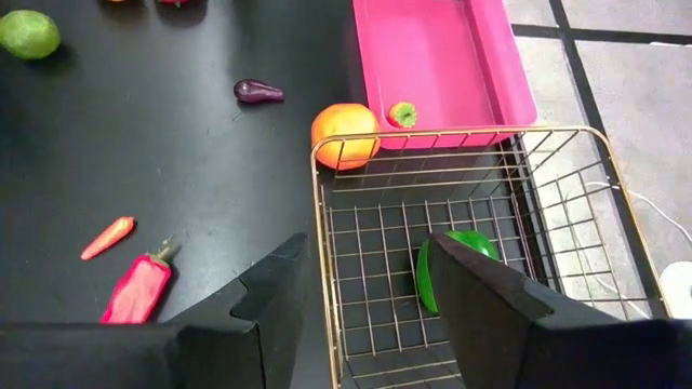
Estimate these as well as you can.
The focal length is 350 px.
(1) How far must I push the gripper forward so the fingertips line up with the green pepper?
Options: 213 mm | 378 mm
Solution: 213 mm
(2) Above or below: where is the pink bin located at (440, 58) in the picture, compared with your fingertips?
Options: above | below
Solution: above
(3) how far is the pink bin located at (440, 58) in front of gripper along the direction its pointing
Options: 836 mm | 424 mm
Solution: 424 mm
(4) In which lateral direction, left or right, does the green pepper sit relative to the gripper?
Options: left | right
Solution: right
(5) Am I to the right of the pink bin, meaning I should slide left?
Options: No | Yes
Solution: No
